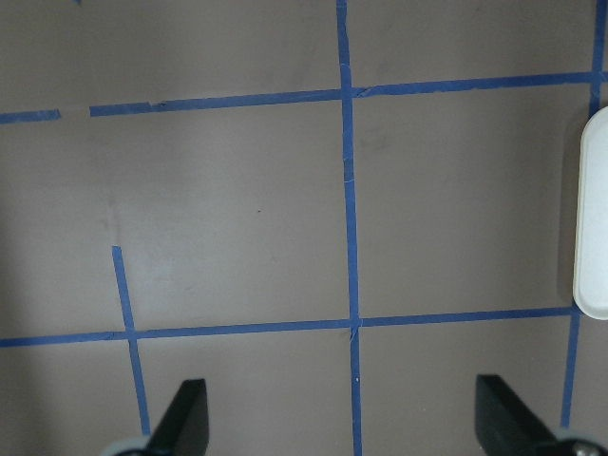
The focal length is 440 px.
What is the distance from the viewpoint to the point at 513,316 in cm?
48.2

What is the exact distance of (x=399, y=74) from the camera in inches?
16.57

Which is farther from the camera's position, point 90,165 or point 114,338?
point 114,338

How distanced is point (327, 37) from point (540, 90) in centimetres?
21.1

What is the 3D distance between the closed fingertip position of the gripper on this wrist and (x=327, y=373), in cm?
35.7

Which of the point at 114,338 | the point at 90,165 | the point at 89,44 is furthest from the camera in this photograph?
the point at 114,338

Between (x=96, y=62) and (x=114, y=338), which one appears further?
(x=114, y=338)

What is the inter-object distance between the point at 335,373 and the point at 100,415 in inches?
11.06

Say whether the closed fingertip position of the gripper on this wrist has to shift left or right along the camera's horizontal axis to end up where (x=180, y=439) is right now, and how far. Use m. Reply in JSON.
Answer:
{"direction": "left", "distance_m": 0.045}

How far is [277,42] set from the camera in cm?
41.5

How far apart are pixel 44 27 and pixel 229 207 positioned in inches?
9.50

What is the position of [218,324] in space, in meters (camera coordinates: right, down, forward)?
(-0.096, 0.105, 0.487)

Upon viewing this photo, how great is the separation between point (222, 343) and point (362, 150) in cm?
26.0

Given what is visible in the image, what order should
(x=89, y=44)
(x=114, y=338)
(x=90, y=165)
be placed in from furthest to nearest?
(x=114, y=338)
(x=90, y=165)
(x=89, y=44)

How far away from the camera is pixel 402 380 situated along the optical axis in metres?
0.503

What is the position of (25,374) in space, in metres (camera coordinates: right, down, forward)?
(-0.321, 0.167, 0.504)

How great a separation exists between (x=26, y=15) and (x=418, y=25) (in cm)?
36.7

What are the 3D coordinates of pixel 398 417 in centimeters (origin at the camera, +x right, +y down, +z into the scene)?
(10.9, 22.0, 51.6)

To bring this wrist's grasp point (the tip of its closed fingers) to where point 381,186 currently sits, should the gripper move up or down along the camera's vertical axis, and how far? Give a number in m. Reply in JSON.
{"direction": "up", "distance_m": 0.101}

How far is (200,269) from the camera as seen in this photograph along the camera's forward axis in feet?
1.548

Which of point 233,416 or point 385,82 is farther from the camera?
point 233,416

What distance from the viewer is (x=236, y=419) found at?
0.517 m

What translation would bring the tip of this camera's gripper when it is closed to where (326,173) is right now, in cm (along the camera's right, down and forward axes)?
(0.9, -11.5, 28.5)

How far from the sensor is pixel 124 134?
1.433ft

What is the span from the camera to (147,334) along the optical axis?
1.611ft

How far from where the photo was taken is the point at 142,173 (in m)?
0.447

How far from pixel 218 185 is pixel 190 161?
0.037 m
